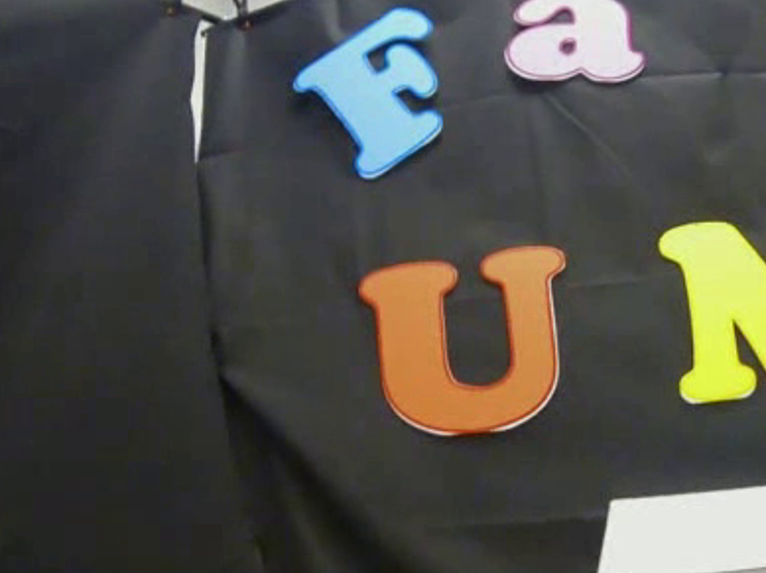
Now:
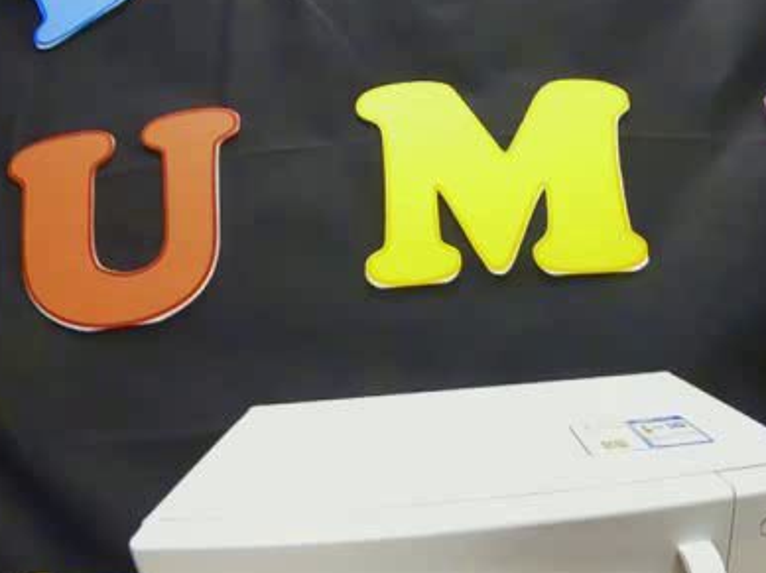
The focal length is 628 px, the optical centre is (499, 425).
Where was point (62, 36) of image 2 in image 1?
[383, 167]
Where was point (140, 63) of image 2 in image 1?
[464, 199]
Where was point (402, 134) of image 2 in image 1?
[700, 271]
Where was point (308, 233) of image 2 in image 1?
[630, 356]
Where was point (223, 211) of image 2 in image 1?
[559, 337]
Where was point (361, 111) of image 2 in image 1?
[663, 250]
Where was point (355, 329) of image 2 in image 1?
[670, 435]
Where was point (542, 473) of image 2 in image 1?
out of view
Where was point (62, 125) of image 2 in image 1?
[403, 253]
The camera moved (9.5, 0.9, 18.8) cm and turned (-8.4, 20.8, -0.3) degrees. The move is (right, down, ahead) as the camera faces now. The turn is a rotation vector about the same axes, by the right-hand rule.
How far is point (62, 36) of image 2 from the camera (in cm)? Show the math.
Same point in image 1: (383, 167)
Lens distortion: too large to triangulate
Depth by eye ≈ 51.3 cm
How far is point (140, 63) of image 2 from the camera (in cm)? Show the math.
Same point in image 1: (464, 199)
Lens distortion: too large to triangulate
Depth by eye ≈ 56.2 cm
